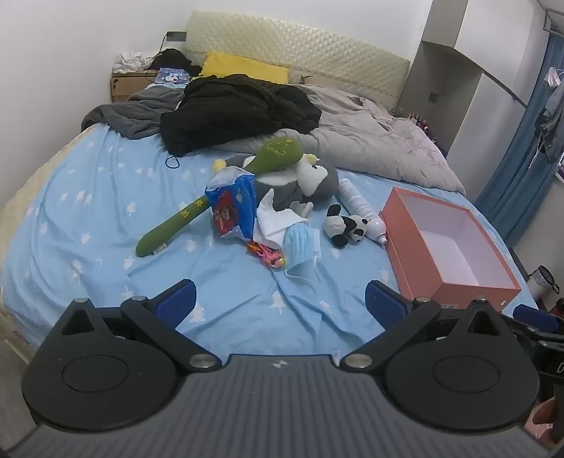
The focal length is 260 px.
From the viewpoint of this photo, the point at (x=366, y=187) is 84.5 centimetres away.
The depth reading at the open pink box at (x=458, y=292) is 40.8 centimetres.
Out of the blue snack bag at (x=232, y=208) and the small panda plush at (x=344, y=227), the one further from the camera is the small panda plush.
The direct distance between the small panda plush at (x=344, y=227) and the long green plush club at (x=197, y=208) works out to 33.4 centimetres.
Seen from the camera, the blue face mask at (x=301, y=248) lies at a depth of 48.3 centimetres.
